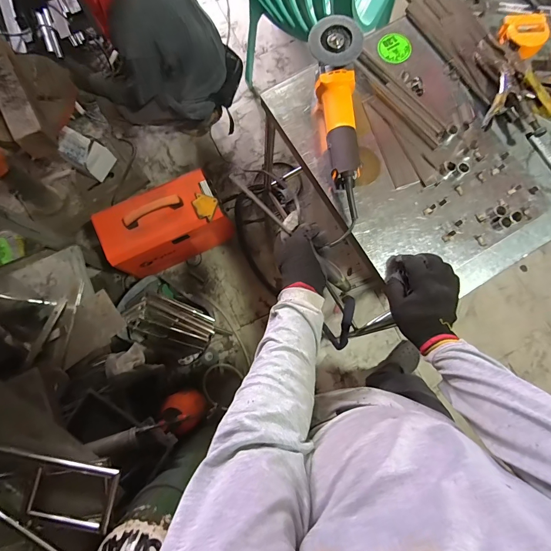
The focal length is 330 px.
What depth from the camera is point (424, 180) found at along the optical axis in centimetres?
63.8

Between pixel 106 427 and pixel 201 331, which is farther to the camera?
pixel 201 331

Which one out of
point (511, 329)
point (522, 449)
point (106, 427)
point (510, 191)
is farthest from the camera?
point (511, 329)

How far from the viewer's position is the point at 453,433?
37.5 centimetres

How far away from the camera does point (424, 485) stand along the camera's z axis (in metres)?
0.304

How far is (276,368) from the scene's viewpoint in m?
0.426

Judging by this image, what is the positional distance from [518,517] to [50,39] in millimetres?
2213

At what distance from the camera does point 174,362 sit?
55.16 inches

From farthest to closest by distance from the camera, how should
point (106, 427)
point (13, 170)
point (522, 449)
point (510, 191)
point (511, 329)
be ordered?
point (511, 329)
point (13, 170)
point (106, 427)
point (510, 191)
point (522, 449)

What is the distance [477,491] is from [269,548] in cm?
17.3

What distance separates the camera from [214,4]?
1.950m

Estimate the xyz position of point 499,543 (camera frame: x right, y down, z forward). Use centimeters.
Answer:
(15.0, 18.0, 22.2)

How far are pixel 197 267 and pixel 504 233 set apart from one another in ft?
3.924

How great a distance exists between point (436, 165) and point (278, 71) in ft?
4.541

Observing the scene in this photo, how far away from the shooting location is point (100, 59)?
5.729ft

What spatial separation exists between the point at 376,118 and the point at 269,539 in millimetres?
691

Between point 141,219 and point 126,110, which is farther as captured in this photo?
point 126,110

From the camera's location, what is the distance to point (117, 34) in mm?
968

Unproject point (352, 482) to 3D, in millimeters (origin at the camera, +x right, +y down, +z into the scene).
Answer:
(76, 206, 328)

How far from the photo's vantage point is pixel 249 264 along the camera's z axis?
146.3 centimetres

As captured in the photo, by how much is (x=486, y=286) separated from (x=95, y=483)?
1.626m

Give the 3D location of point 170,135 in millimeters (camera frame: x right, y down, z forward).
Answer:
(-523, -696, 1649)
